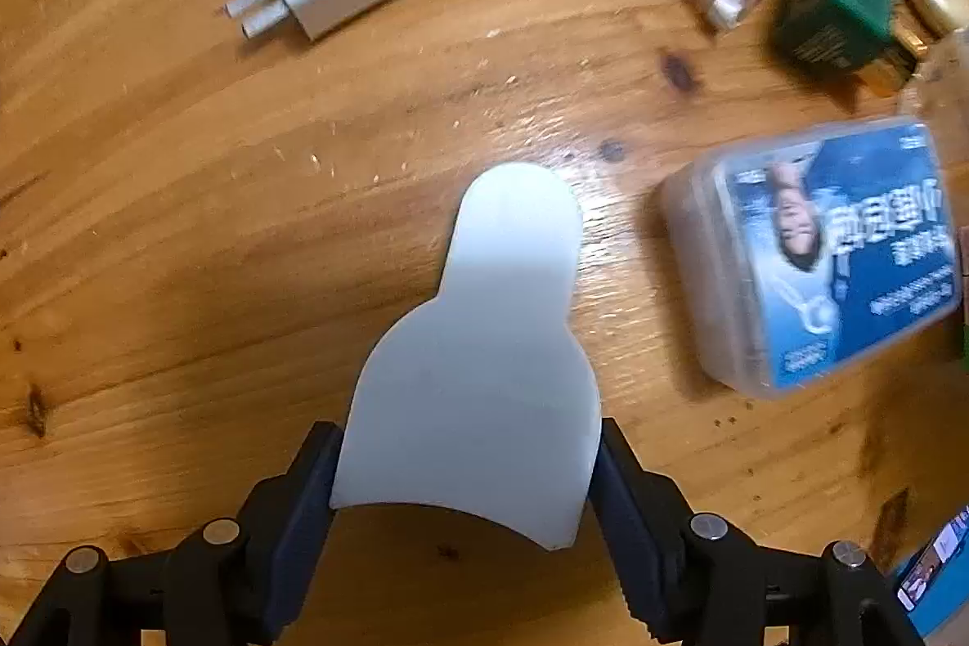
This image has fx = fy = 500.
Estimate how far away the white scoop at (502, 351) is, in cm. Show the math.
True size: about 4.4 cm
Edges: (392, 327), (592, 371)
Size in pixels = sqrt((592 - 392)^2 + (371 - 327)^2) = 205 px
Distance = focal length * true size / size in pixels = 500 * 4.4 / 205 = 10.7 cm
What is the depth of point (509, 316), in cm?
10.6
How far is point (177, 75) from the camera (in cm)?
12.8
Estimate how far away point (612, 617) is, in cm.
13.1
